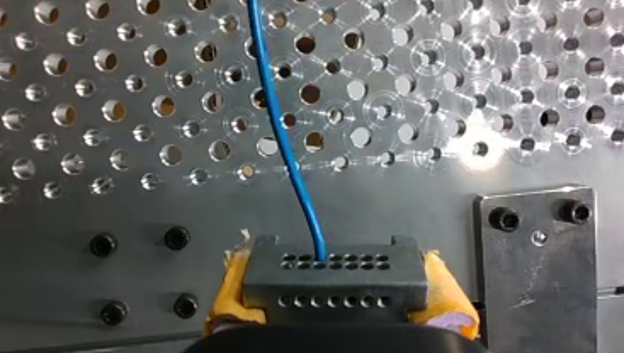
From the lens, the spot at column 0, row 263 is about 21.8 centimeters away.
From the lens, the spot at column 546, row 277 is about 22.0 centimeters away.
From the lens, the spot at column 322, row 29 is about 21.1 centimeters away.
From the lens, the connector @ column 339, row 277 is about 11.1 centimeters away.
